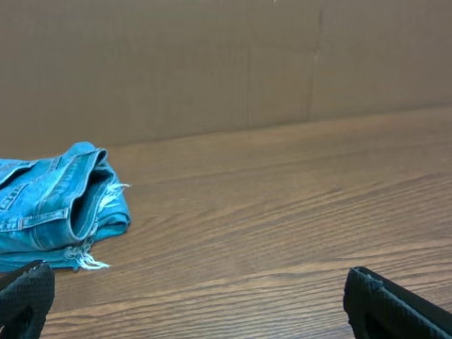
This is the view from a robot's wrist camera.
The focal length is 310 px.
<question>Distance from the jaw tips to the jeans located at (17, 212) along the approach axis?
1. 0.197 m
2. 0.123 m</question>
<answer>1</answer>
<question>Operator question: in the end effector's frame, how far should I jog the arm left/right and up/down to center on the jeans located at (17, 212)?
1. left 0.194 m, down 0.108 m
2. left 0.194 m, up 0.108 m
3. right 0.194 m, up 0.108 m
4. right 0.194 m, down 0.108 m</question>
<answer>1</answer>
